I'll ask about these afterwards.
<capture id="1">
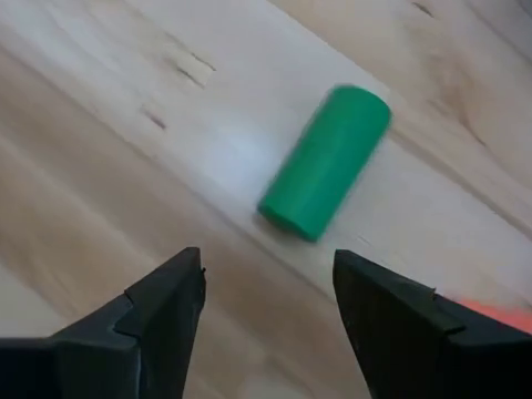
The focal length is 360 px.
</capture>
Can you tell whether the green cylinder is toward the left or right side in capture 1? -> right
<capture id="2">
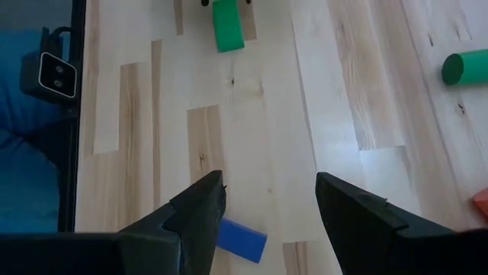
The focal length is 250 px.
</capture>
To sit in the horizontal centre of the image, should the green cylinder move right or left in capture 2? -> left
